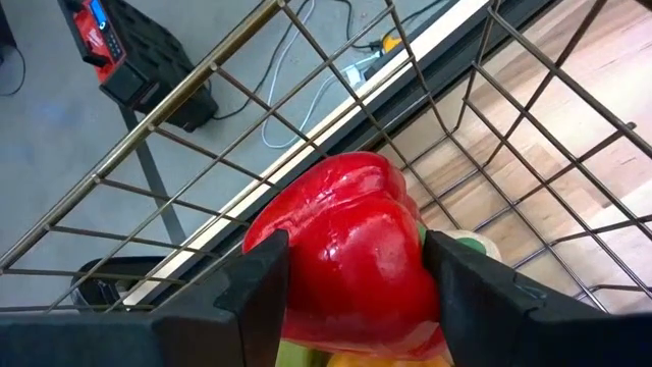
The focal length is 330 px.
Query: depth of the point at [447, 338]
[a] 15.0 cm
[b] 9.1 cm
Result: b
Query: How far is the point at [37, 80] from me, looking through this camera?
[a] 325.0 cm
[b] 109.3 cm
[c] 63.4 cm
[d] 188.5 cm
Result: d
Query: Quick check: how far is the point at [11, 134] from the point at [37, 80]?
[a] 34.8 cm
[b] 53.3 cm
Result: a
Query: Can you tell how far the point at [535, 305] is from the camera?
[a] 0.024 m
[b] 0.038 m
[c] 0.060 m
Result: c
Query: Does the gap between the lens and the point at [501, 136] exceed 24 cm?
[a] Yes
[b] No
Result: b
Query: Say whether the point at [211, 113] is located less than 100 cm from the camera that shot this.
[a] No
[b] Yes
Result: a
